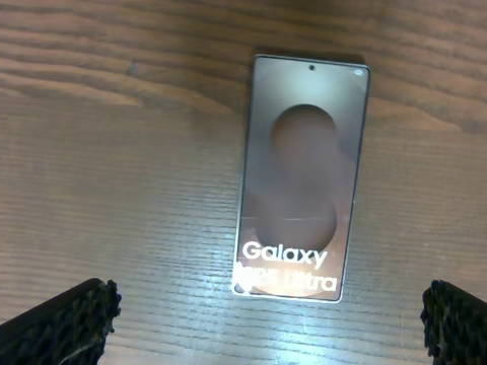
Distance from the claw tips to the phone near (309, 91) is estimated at fifteen centimetres.
